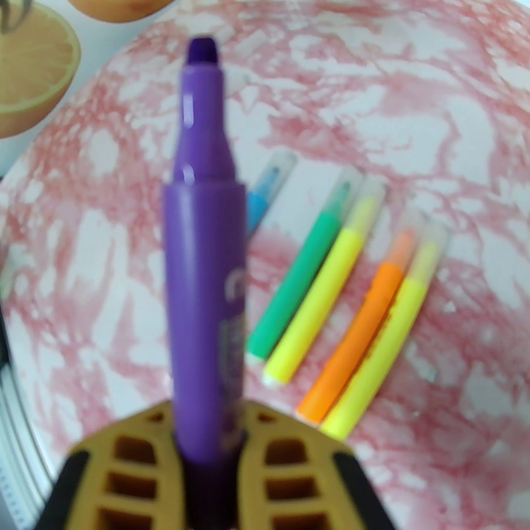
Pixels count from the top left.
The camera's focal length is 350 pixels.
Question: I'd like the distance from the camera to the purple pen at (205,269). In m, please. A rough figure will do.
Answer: About 0.05 m from the camera.

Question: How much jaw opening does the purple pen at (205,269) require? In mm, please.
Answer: About 13 mm, judging by the image.

